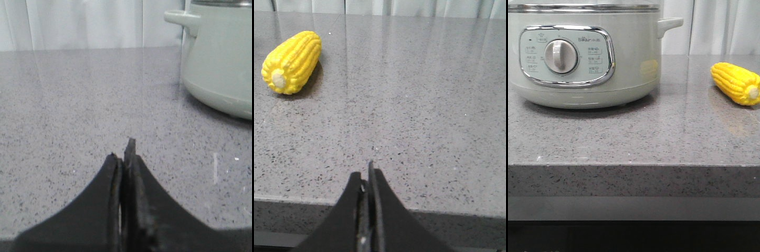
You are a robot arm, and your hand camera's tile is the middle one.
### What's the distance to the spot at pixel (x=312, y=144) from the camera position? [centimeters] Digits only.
22.8

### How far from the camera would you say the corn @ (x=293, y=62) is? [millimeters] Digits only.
278

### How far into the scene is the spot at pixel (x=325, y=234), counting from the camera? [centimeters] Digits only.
6.9

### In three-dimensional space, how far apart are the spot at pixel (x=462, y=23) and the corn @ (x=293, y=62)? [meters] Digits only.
0.508

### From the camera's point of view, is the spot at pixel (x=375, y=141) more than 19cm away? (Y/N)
Y

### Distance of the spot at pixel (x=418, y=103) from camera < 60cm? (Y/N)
Y

